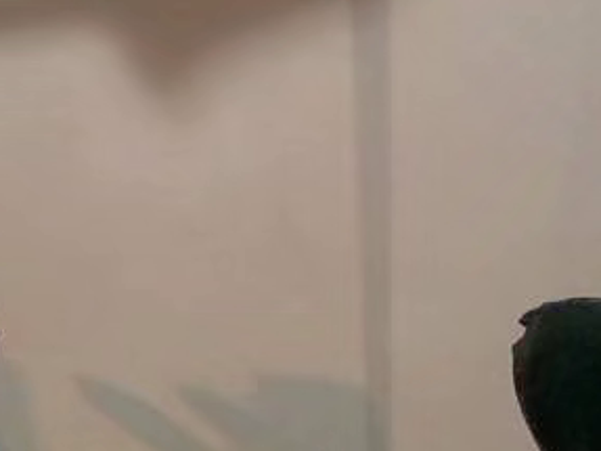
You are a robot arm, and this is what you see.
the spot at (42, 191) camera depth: 48.1 centimetres.
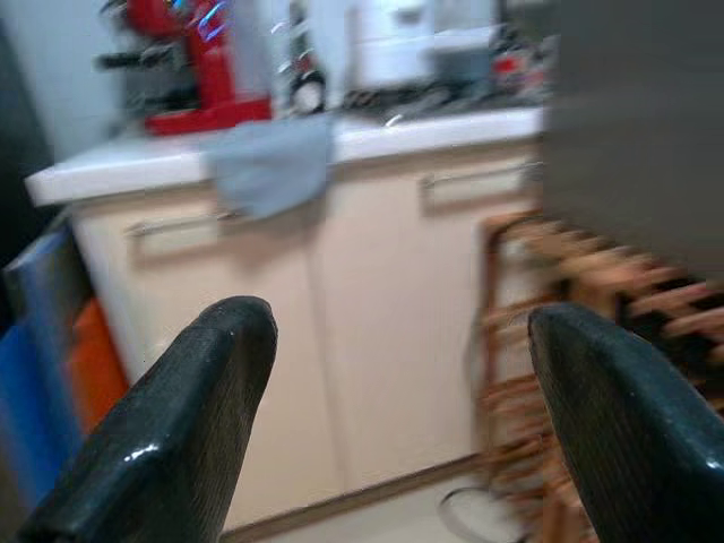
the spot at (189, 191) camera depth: 58.8 centimetres.
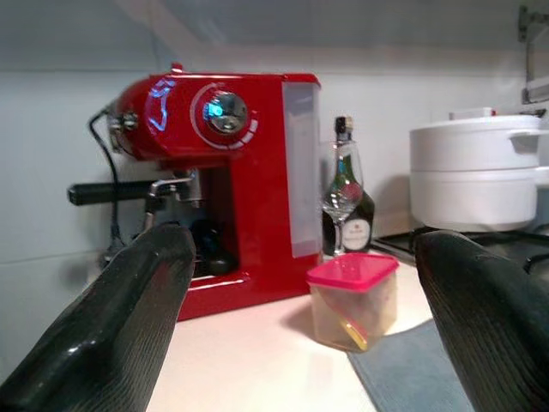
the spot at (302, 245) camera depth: 44.5 centimetres.
